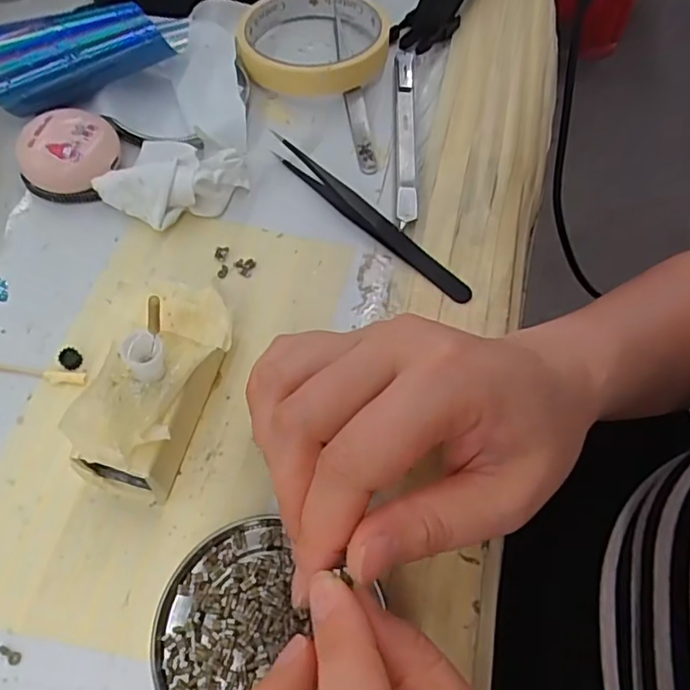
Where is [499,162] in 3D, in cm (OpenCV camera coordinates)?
(8.1, -9.6, 31.7)

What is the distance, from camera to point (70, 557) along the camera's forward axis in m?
0.213

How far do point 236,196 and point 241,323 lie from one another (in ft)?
0.244

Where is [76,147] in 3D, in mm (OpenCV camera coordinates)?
(-130, -96, 282)

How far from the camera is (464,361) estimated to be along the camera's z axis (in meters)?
0.170

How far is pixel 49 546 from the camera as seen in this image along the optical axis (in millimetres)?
215

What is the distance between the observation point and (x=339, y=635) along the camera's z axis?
143mm

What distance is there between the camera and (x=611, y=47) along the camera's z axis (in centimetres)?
175.1

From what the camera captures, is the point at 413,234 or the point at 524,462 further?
the point at 413,234

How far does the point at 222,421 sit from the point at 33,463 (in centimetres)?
7.6

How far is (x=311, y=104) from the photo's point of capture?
0.338 metres

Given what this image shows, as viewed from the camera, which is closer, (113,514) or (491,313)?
(113,514)

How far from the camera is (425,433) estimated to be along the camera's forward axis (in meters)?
0.165

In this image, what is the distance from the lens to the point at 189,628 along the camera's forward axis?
19.9cm

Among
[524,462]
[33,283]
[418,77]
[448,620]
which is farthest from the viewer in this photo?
[418,77]

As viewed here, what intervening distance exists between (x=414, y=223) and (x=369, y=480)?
167 mm

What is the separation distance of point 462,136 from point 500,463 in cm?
20.7

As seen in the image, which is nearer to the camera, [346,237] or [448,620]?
[448,620]

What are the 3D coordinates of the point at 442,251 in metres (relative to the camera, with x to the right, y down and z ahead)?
(0.047, -0.046, 0.290)

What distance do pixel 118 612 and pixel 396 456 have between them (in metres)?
0.123

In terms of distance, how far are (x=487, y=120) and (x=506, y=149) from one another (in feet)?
0.076

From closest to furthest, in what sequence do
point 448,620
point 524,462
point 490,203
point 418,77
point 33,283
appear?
point 524,462, point 448,620, point 33,283, point 490,203, point 418,77

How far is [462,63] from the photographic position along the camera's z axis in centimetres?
35.3
